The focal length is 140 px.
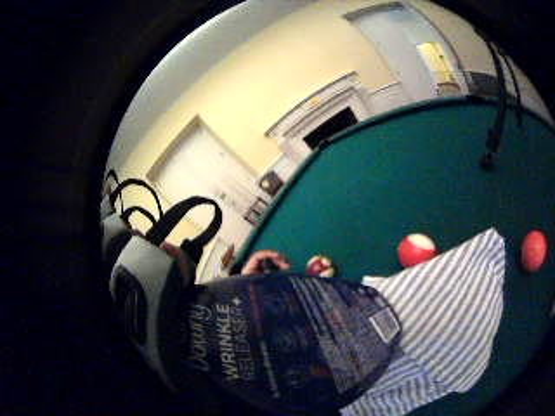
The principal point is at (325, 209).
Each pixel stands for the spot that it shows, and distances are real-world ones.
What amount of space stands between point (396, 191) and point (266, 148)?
9.212 ft

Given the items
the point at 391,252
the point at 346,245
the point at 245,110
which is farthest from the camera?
the point at 245,110

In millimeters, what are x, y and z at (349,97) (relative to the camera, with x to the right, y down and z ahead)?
(522, -2443, 2434)

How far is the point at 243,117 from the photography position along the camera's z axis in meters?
2.126

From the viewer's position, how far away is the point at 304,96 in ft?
7.279

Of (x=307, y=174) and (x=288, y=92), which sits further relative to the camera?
(x=288, y=92)

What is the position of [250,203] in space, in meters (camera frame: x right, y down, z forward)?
(-1.509, -0.127, 2.614)

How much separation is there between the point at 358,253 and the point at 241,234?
2.790m

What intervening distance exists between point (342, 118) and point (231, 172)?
258.0cm

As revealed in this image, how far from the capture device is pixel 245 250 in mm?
676

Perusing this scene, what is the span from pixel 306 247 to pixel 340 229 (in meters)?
0.130

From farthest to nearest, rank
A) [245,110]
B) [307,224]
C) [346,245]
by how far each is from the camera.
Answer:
1. [245,110]
2. [307,224]
3. [346,245]

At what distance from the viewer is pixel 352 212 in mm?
409

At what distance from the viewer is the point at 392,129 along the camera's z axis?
62.5 cm

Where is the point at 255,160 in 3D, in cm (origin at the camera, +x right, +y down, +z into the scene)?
(-140.7, -100.3, 253.9)

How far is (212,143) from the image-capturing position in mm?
2152

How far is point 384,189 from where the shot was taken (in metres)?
0.383

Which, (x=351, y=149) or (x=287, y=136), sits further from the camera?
(x=287, y=136)

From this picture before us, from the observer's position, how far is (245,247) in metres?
0.686

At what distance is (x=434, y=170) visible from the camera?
294mm

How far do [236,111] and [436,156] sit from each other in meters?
3.288

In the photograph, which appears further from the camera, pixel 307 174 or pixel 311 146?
pixel 311 146

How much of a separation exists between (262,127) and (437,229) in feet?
9.987
